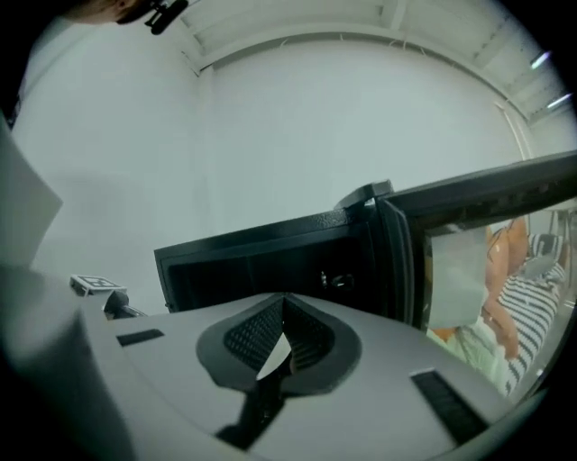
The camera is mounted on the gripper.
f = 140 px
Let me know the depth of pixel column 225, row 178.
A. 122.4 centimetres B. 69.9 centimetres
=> B
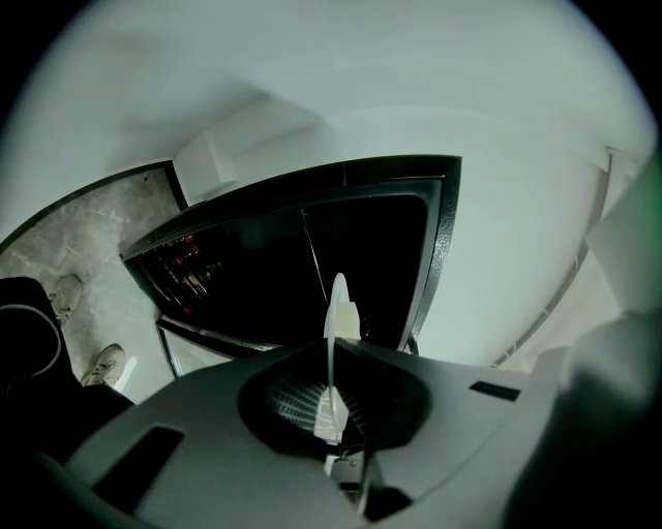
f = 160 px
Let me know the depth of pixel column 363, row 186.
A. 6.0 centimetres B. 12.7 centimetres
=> B
